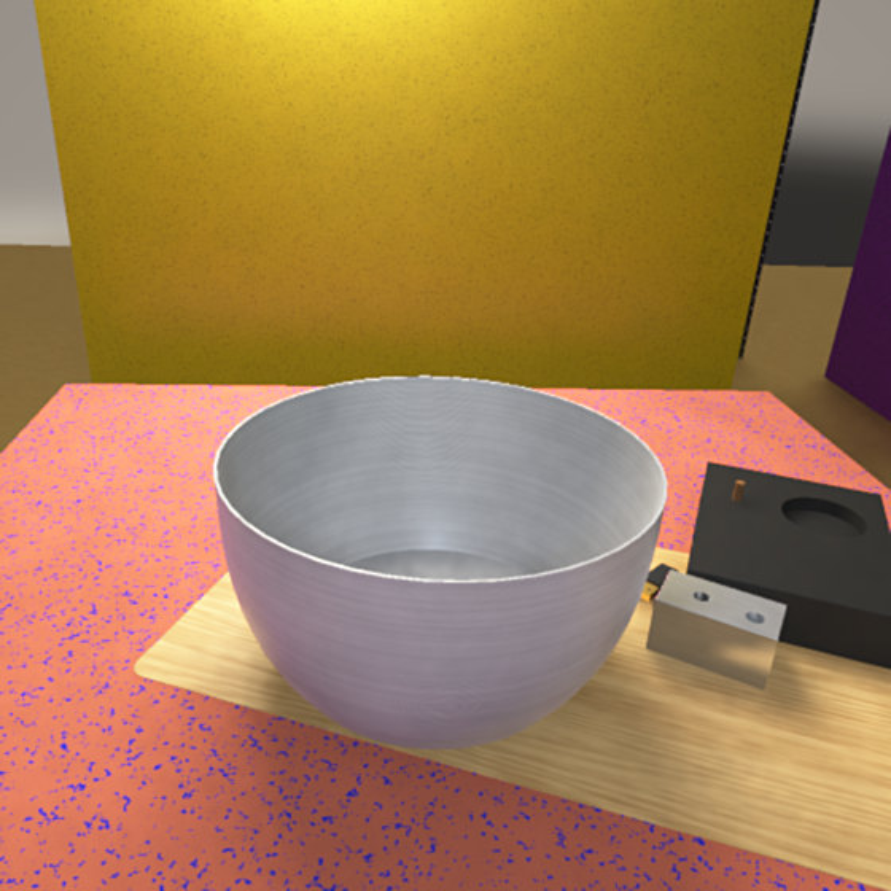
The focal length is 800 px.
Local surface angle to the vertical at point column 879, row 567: 90°
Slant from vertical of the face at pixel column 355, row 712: 22°
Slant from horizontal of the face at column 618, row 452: 89°
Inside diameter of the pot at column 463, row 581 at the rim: 21.7 centimetres
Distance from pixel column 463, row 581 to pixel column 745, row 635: 19.7 centimetres
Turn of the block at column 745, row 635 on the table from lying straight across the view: 29°
